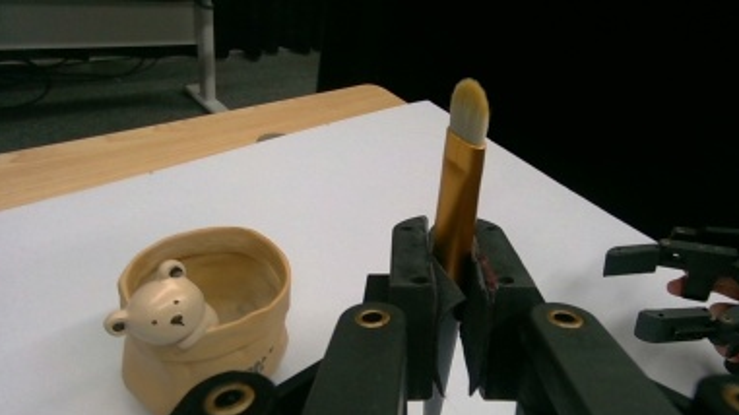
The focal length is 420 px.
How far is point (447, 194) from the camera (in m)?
0.090
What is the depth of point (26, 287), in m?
0.260
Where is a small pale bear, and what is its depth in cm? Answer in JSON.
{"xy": [169, 317], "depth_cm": 16.2}
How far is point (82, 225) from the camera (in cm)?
30.4
